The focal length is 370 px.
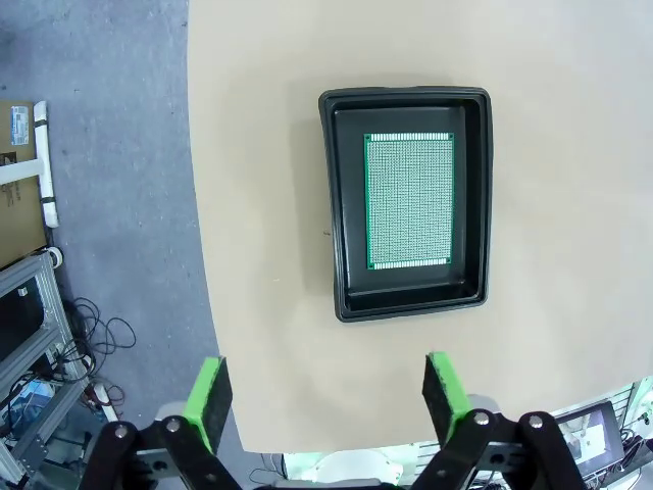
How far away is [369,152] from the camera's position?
0.299 m

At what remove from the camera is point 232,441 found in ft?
5.034

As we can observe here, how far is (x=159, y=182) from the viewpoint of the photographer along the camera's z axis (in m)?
1.153

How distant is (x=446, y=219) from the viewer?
1.046 feet

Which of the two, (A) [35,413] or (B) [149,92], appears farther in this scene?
(A) [35,413]

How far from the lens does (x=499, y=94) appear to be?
28.7 centimetres

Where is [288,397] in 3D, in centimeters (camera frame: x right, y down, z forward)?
(-4.2, 16.1, 37.5)

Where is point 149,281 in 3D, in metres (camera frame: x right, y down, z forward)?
(-0.666, 0.121, 1.267)

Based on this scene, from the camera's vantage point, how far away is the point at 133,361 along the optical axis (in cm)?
138.4

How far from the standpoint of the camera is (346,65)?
278mm

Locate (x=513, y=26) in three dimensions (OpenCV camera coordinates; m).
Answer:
(0.174, -0.208, 0.266)

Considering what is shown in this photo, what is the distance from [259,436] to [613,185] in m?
0.501

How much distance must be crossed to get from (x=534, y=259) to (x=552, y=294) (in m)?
0.055

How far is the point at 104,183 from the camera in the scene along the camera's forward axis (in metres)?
1.143

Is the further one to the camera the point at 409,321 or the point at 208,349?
the point at 208,349

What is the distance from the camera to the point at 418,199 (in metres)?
0.313

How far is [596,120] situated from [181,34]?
3.883 ft

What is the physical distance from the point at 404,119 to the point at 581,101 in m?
0.197

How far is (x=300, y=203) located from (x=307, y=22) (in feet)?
0.511

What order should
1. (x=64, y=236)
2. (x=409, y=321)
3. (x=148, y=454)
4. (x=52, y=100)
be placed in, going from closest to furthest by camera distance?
(x=148, y=454), (x=409, y=321), (x=52, y=100), (x=64, y=236)

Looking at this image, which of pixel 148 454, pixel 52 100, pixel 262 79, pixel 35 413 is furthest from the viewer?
pixel 35 413

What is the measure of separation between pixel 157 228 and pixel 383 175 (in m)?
1.107

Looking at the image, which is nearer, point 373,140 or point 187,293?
point 373,140
